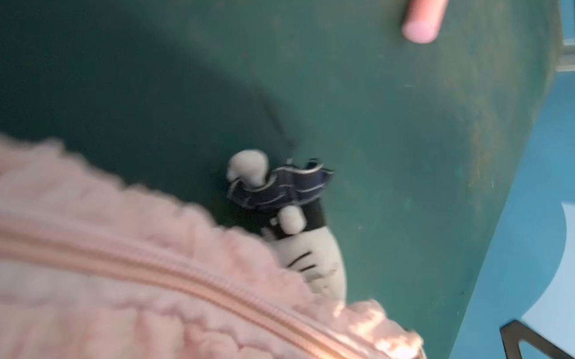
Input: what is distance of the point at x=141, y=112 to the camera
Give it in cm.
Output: The camera is 15 cm from the point at x=141, y=112.
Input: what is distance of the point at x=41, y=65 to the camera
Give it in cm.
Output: The camera is 13 cm from the point at x=41, y=65.
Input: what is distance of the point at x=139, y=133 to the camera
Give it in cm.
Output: The camera is 15 cm from the point at x=139, y=133.
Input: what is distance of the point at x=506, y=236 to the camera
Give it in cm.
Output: The camera is 51 cm from the point at x=506, y=236.
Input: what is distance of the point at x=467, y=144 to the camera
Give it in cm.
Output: The camera is 36 cm from the point at x=467, y=144.
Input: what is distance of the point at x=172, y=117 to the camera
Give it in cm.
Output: The camera is 16 cm from the point at x=172, y=117.
